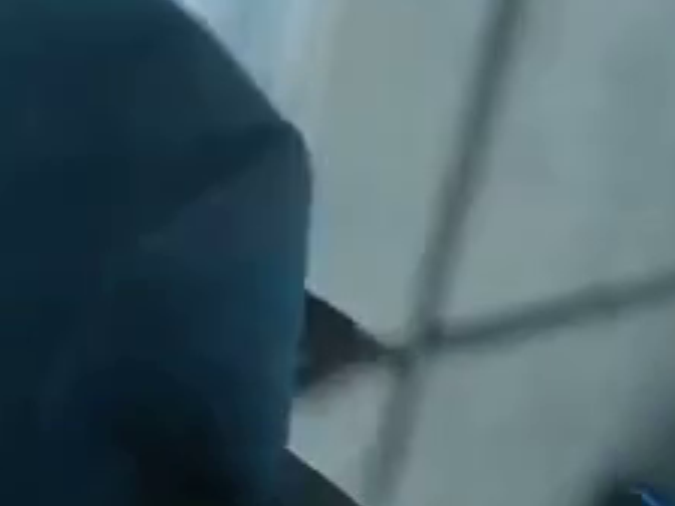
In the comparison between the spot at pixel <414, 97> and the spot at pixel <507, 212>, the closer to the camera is the spot at pixel <414, 97>.
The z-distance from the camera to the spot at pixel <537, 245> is 2.39m.
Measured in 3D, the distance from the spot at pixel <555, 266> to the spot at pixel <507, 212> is 0.30m.
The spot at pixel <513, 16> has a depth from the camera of 2.00m.
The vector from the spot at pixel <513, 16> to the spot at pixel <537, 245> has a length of 0.59m.
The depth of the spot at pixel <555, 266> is 2.48m.
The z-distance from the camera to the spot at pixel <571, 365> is 2.72m.
